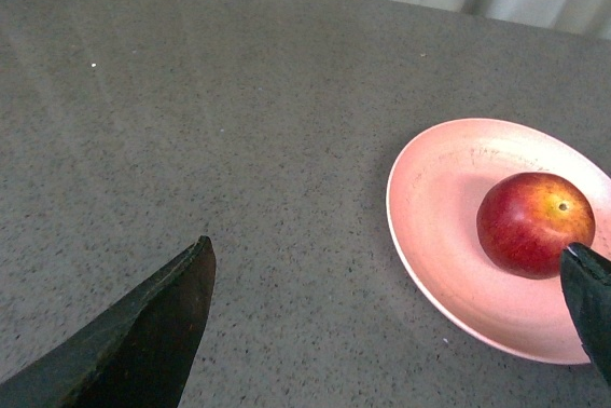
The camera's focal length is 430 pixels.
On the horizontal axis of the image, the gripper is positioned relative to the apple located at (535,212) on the left.
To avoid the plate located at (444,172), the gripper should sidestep left.
